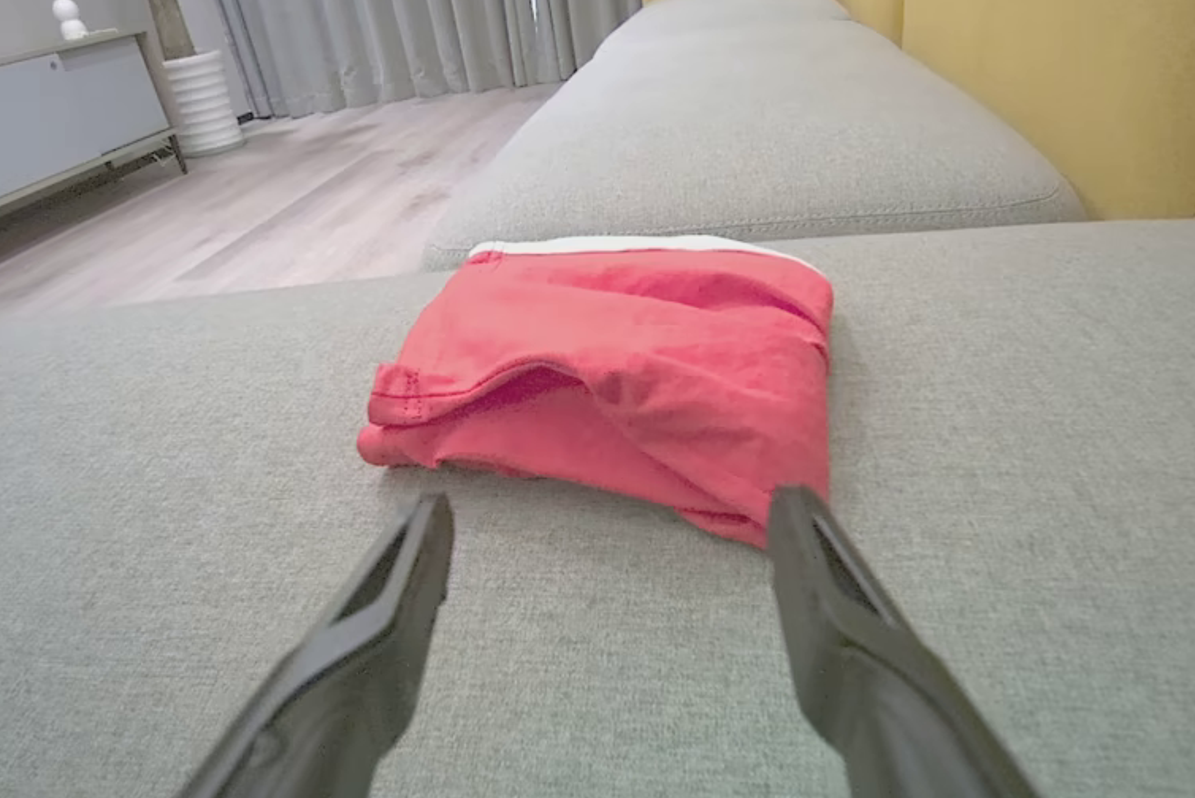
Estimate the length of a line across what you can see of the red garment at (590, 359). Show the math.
True span ≈ 14.4 cm
Endpoints: (417, 323), (826, 410)
Apparent span = √((826 - 417)² + (410 - 323)²) = 418 px
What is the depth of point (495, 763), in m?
0.185
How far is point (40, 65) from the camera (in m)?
2.267
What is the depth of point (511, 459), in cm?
24.2
